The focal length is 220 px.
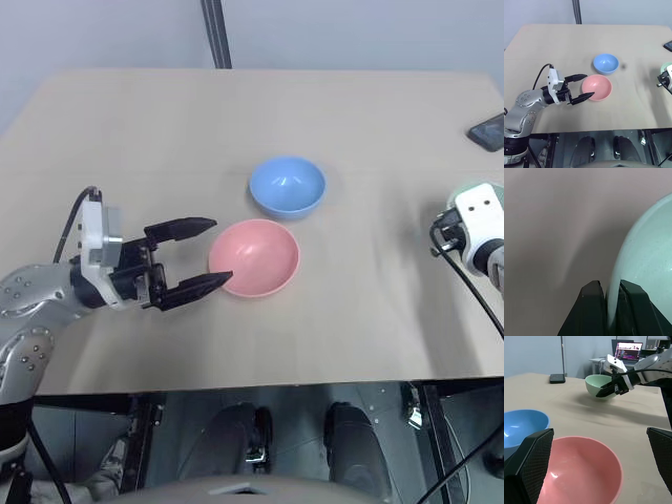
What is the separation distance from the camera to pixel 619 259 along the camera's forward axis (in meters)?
0.080

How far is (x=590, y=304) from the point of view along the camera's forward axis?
7.0 centimetres

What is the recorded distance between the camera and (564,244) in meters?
0.156

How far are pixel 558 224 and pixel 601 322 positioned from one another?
0.362 ft

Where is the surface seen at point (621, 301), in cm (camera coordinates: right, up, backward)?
(1.1, -1.7, -7.2)

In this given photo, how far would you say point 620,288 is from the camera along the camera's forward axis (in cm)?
7.7

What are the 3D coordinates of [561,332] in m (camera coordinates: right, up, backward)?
(-0.008, -0.024, -0.062)

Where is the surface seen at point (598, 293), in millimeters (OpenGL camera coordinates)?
(4, -15, -75)

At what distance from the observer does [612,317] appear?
2.82 inches

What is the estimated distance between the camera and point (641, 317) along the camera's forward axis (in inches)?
2.54

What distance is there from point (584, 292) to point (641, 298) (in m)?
0.020

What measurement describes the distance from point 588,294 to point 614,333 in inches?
0.61

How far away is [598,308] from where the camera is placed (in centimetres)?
6.9

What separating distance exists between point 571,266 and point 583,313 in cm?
8.4

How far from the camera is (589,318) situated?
0.065 m

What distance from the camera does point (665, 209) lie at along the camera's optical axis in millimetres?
98
